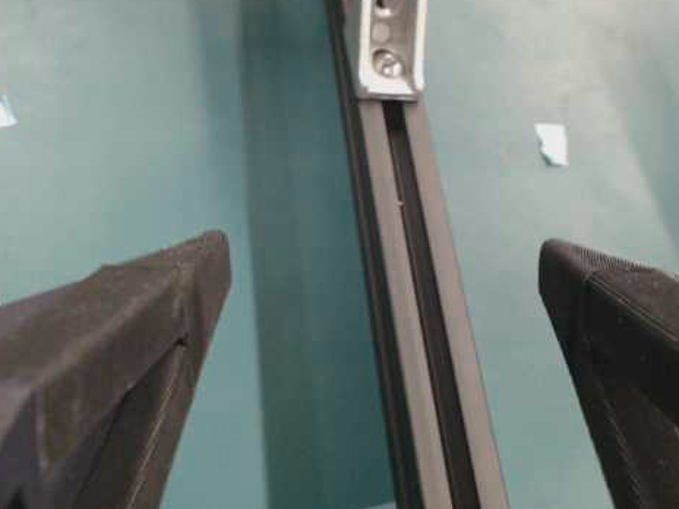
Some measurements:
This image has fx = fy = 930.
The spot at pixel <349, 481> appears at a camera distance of 23.6 centimetres.
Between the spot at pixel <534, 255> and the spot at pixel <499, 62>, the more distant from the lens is the spot at pixel <499, 62>.
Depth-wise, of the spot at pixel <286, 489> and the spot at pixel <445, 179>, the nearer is the spot at pixel <286, 489>.
